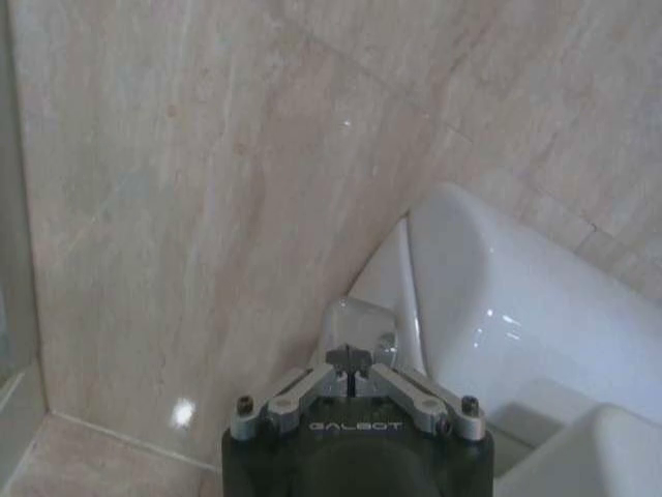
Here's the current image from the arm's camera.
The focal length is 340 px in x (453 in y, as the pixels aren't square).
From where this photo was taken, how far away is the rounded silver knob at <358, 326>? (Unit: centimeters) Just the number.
24.7
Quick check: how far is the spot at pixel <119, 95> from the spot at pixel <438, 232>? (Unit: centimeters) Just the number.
30.7
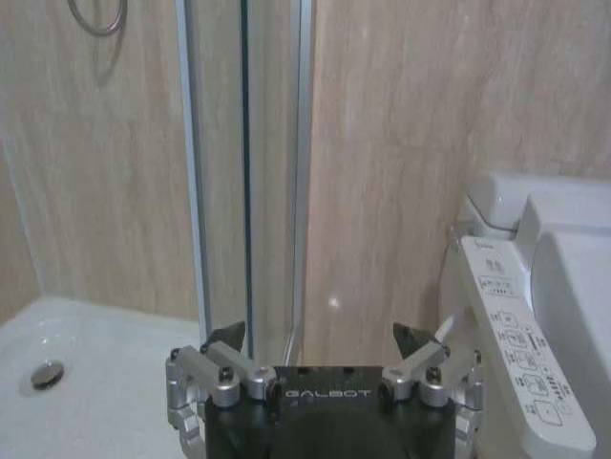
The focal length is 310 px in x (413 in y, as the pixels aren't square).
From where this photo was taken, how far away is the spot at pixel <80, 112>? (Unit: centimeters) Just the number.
79.9
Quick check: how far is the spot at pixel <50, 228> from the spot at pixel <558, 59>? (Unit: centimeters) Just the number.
128.3
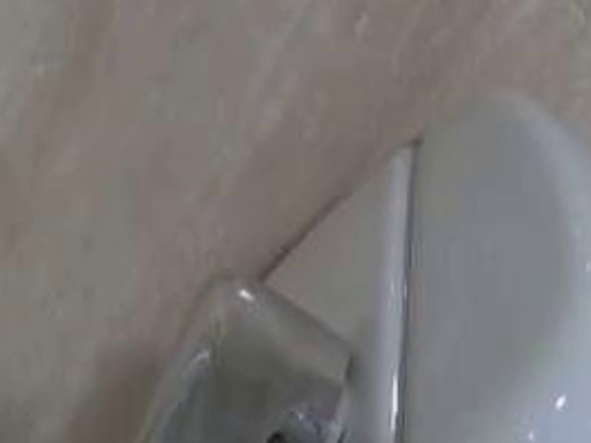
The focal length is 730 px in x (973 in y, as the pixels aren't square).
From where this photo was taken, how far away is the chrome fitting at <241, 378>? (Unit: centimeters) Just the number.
24.5
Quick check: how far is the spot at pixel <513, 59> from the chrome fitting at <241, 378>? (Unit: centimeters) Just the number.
16.5
